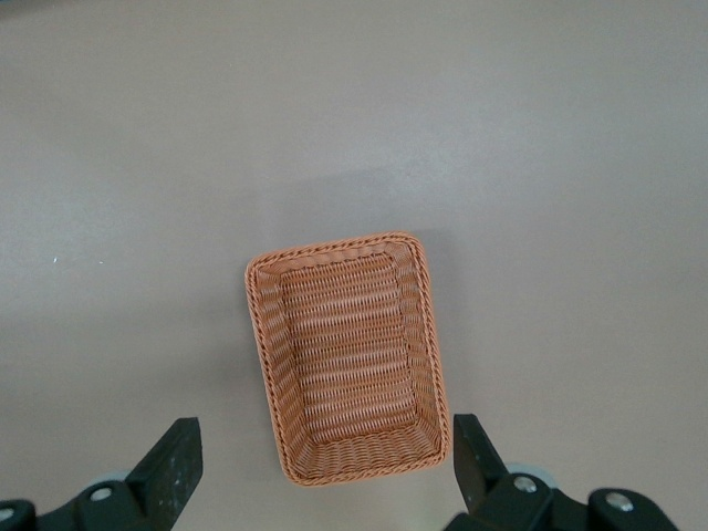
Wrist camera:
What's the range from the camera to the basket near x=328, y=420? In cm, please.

65.6 cm

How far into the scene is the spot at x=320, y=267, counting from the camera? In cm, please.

63.2 cm

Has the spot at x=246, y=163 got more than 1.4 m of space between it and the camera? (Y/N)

N

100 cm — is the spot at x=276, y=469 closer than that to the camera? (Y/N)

Y

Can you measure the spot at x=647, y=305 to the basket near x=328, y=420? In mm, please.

514 mm

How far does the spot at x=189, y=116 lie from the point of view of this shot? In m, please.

0.617 m

